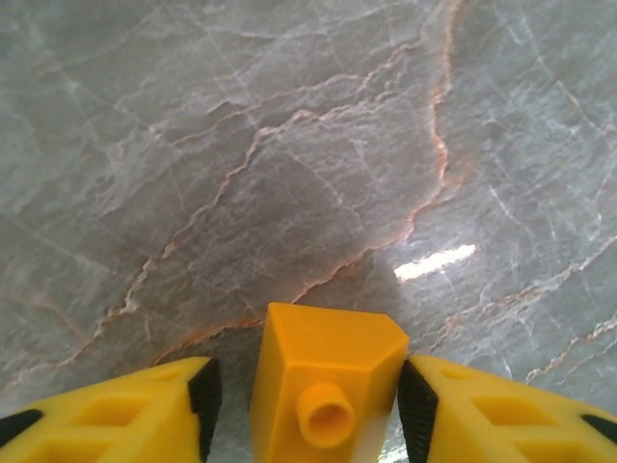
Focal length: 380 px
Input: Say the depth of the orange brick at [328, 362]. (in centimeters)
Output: 6.8
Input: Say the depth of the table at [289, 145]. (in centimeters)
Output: 8.6
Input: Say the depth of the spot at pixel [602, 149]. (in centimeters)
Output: 10.2
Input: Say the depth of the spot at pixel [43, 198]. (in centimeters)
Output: 7.8
